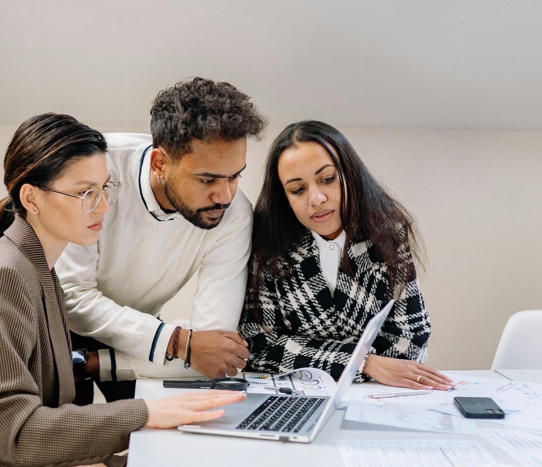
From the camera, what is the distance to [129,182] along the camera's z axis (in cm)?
178

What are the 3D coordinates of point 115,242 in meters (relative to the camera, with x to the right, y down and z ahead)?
(-0.46, 0.03, 1.76)

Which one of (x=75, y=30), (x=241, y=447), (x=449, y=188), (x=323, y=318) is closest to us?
(x=241, y=447)

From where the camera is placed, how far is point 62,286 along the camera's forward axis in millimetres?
1662

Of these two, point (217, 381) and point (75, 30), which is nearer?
point (217, 381)

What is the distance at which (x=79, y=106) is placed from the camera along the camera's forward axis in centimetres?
275

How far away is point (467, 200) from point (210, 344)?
2.05 meters

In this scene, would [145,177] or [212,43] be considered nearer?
[145,177]

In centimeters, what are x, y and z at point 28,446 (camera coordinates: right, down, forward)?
(-41, 36, 101)

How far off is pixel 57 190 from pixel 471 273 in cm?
247

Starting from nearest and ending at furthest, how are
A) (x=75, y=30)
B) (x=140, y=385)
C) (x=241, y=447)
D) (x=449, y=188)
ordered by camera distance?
(x=241, y=447), (x=140, y=385), (x=75, y=30), (x=449, y=188)

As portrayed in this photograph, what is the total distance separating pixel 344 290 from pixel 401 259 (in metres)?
0.19

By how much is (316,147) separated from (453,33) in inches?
43.8

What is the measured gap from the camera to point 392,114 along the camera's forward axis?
2.97 meters

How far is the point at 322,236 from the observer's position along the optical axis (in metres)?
1.88

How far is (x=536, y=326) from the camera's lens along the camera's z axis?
86.0 inches

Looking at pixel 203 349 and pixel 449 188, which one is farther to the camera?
pixel 449 188

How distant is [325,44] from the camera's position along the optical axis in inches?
99.7

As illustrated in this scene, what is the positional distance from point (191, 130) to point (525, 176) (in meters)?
2.20

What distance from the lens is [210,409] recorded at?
1170mm

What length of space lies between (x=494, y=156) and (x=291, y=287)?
184cm

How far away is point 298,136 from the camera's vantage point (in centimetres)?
184

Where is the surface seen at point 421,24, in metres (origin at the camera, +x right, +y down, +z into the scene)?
(0.62, -0.86, 2.47)
